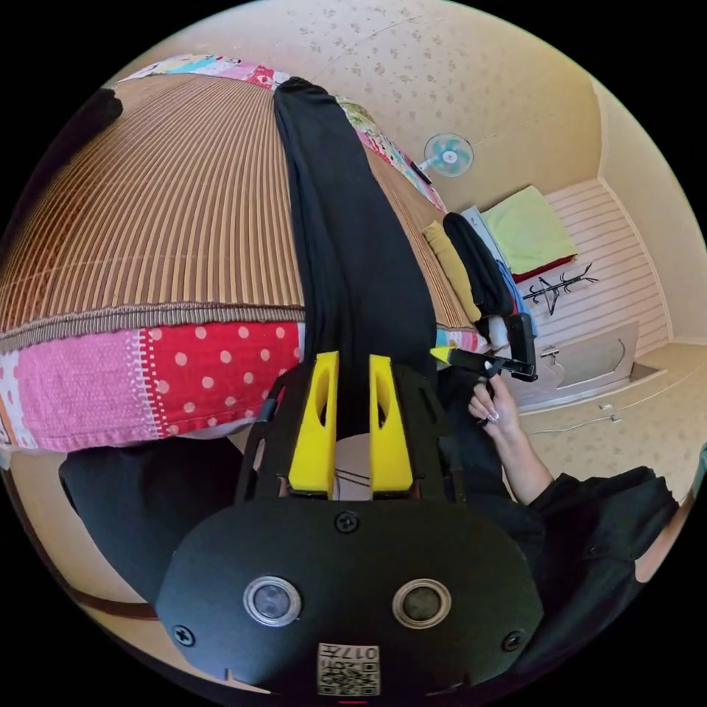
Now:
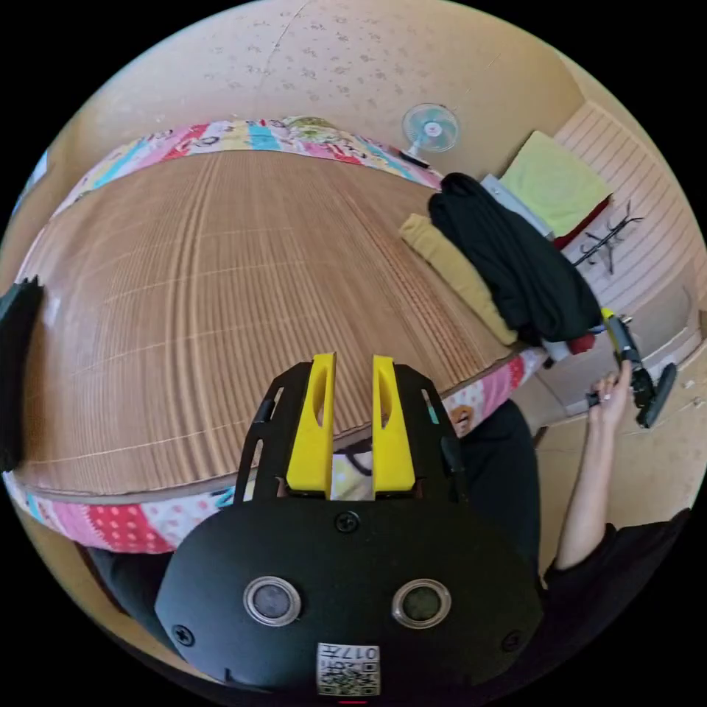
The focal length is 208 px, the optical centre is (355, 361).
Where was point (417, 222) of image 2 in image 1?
[437, 228]
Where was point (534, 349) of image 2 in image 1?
[486, 338]
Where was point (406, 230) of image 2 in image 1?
[429, 229]
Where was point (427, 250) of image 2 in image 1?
[439, 247]
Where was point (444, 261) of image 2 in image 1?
[447, 259]
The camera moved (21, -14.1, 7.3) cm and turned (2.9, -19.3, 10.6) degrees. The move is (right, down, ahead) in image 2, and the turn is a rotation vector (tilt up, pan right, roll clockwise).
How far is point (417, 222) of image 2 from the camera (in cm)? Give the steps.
Same point in image 1: (437, 228)
Lens distortion: too large to triangulate
Estimated depth ≈ 40.6 cm
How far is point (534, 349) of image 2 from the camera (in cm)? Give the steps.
Same point in image 1: (486, 338)
Lens distortion: too large to triangulate
Estimated depth ≈ 46.2 cm
